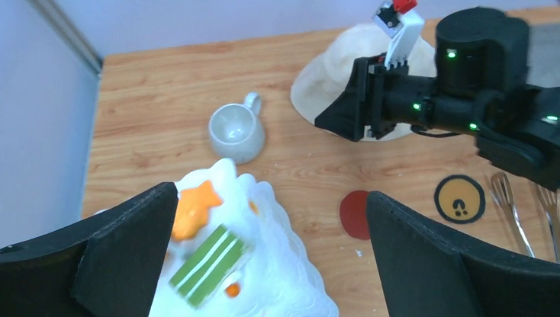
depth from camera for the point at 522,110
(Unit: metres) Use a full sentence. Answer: The camera sees the point at 522,110 at a depth of 0.303m.
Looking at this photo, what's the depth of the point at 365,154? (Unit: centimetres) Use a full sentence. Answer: The estimated depth of the point at 365,154 from the camera is 60.7cm.
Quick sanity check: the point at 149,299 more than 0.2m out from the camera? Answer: no
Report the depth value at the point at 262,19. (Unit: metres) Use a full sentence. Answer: The point at 262,19 appears at a camera distance of 0.677m.
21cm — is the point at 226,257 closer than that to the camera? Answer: no
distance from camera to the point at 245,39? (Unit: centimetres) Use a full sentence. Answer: The z-distance from the camera to the point at 245,39 is 72.3cm.
